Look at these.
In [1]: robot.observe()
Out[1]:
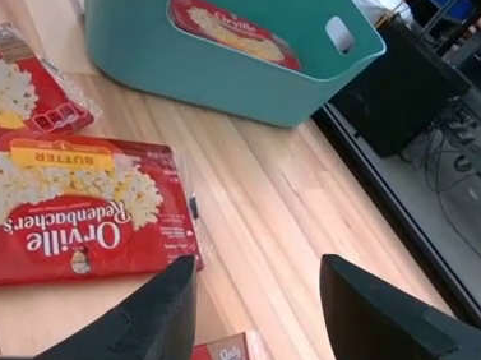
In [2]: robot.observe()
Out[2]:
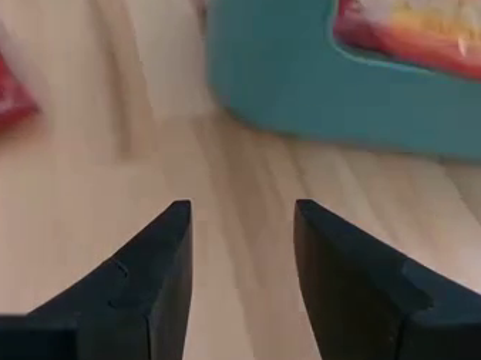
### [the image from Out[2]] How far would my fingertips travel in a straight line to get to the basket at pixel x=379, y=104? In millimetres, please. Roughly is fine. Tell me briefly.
Distance is 143 millimeters.

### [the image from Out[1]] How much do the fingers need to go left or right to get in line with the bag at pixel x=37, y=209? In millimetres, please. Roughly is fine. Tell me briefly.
Roughly 117 millimeters to the left for the bag at pixel x=37, y=209.

